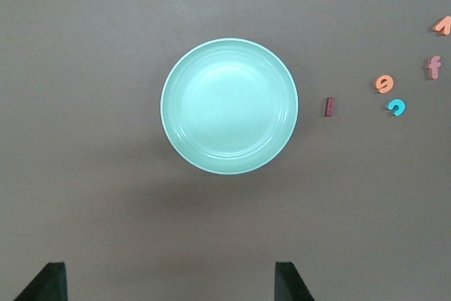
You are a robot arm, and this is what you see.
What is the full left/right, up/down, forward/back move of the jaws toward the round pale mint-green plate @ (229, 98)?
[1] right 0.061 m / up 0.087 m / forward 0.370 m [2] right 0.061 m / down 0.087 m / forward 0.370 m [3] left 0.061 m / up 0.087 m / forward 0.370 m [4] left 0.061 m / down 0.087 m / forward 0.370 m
1
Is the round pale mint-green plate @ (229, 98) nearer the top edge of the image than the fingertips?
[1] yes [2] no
1
